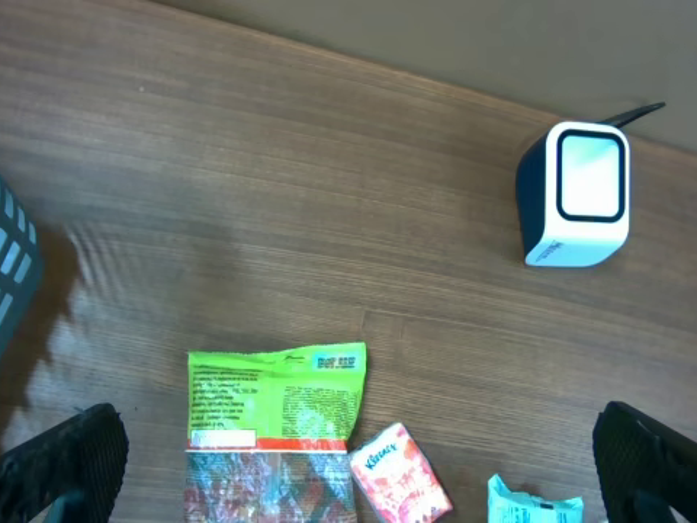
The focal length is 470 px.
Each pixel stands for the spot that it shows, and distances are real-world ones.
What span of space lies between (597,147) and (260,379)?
363 mm

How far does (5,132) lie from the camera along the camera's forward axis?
43.1 cm

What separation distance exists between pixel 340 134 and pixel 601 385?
35.7 cm

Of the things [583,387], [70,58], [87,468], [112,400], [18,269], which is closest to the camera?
[87,468]

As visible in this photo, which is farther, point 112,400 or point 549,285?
point 549,285

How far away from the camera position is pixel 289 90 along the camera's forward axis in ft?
1.63

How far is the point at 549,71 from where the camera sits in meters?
0.49

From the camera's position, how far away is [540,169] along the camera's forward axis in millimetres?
436

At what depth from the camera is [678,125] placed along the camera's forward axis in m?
0.53

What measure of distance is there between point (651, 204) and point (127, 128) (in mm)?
565

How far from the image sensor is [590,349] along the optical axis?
17.78 inches

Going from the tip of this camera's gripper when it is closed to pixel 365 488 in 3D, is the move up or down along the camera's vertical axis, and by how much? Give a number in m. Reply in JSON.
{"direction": "down", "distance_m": 0.136}

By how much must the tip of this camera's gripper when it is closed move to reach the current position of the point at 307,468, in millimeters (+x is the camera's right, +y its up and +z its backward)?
(-32, -120, -256)

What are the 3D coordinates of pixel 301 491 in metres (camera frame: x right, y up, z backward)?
(-0.034, -0.170, -0.346)

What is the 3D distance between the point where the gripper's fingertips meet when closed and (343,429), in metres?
0.29

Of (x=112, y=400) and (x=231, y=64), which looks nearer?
(x=112, y=400)

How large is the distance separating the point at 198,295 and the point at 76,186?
0.15 m

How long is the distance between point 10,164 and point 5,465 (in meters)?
0.45

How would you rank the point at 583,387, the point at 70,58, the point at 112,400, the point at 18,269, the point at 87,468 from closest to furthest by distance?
1. the point at 87,468
2. the point at 18,269
3. the point at 112,400
4. the point at 583,387
5. the point at 70,58

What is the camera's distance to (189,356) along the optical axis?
14.78 inches

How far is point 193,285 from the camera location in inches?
16.19

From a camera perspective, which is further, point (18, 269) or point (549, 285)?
point (549, 285)

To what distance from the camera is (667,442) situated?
0.07 meters

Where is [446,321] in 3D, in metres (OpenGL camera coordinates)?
(0.092, -0.056, -0.437)

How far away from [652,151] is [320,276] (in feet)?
1.43

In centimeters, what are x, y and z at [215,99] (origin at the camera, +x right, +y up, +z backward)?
(-13.4, 16.3, -47.8)

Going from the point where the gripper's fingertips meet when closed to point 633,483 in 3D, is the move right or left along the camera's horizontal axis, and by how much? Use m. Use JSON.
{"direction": "right", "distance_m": 0.048}
